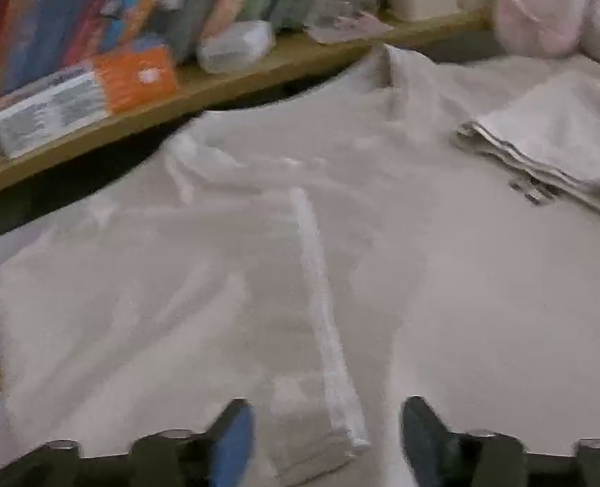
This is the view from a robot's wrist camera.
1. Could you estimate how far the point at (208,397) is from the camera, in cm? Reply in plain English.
From where the picture was taken, the point at (208,397) is about 20.2 cm away.
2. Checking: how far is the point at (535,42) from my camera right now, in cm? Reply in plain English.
Looking through the camera, the point at (535,42) is about 40.7 cm away.
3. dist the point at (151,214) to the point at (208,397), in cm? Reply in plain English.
distance from the point at (151,214) to the point at (208,397) is roughly 16.7 cm
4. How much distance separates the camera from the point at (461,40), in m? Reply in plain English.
The range from the camera to the point at (461,40) is 0.441 m.
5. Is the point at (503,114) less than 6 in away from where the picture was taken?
no
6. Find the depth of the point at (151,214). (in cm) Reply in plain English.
Along the camera's viewing axis, the point at (151,214) is 33.6 cm out.
